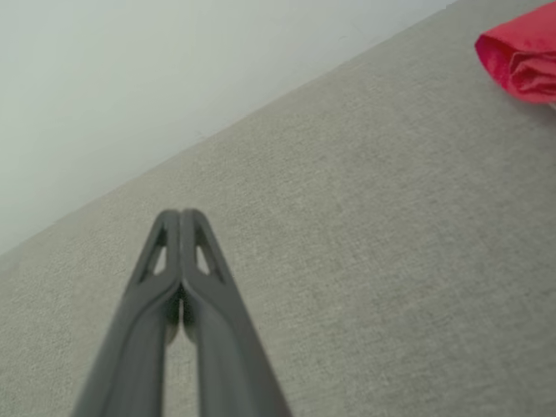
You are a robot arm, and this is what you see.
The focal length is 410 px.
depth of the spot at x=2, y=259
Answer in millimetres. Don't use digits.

Four hundred ninety-seven millimetres.

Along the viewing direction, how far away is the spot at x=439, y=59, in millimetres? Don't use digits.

Three hundred sixty millimetres.

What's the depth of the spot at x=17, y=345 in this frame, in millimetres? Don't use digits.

Three hundred seven millimetres.

